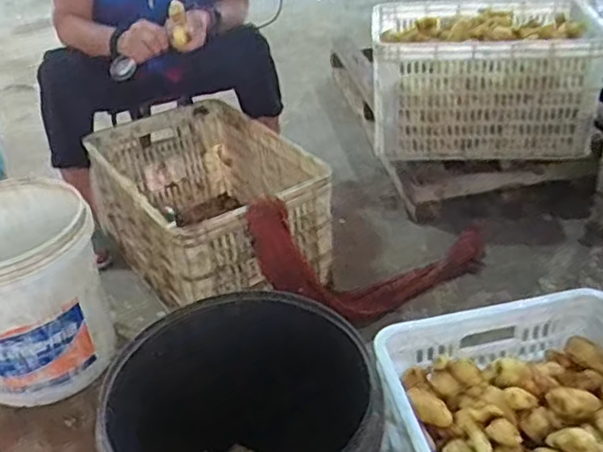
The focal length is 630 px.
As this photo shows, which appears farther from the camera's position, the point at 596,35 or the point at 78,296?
the point at 596,35

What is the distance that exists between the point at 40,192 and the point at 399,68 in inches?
29.64

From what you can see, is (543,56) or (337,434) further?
(543,56)

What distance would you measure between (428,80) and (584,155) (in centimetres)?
40.3

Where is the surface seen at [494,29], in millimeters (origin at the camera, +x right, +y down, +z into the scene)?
(422, -431, 1383)

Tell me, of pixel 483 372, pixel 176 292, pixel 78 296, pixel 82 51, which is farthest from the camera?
pixel 82 51

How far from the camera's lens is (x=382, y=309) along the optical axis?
4.238 ft

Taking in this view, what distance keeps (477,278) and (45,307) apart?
2.793ft

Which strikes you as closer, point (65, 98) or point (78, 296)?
point (78, 296)

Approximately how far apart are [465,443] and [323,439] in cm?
25.0

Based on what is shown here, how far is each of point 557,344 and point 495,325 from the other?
122 mm

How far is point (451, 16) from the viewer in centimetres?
149.4

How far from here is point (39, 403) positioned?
113.8 cm

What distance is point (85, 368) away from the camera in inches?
45.32

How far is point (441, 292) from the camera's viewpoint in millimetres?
1337

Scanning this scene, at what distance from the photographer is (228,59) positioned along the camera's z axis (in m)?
1.47

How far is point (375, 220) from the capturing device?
1.63 meters

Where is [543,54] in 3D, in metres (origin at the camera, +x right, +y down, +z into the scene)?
(0.493, -0.350, 1.284)

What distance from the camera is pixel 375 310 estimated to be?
1.29 meters

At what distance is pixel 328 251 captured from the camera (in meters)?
1.27

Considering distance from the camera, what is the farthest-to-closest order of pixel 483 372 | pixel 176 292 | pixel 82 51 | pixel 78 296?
pixel 82 51 → pixel 176 292 → pixel 78 296 → pixel 483 372

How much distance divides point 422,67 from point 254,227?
0.52 m

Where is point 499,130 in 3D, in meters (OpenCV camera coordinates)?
(0.443, -0.213, 1.415)
